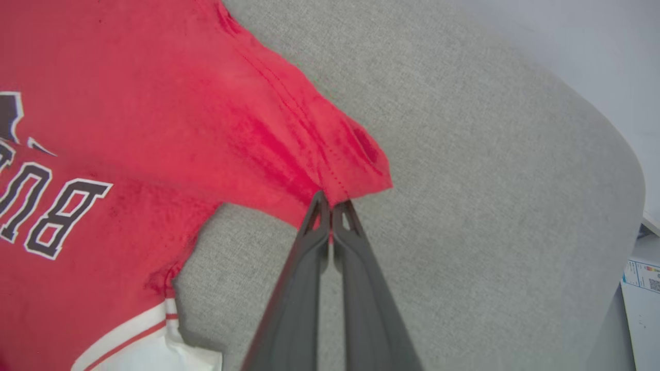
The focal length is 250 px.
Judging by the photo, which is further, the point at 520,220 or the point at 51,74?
the point at 520,220

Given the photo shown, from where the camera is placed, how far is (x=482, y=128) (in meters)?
0.220

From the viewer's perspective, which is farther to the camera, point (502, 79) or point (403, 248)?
point (502, 79)

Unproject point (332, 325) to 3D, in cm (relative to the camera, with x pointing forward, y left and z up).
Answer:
(19.1, -0.3, -11.0)

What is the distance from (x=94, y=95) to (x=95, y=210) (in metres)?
0.078

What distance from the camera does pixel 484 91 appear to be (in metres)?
0.225

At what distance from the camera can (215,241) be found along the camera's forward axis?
18.0 centimetres

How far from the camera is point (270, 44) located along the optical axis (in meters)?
0.191

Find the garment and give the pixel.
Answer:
[340, 154]

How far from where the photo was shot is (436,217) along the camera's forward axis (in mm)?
206

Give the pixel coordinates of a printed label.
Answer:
[642,277]

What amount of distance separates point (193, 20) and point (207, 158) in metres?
0.102

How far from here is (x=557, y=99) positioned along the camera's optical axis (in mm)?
245

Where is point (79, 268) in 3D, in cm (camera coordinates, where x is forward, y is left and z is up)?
(16.0, 16.7, -5.8)

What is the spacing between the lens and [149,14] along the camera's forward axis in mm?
172

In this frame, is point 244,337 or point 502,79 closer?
point 244,337

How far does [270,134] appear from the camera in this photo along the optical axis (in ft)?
0.518

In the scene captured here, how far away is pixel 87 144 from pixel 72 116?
0.073 ft

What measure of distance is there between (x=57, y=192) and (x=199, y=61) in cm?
13.2
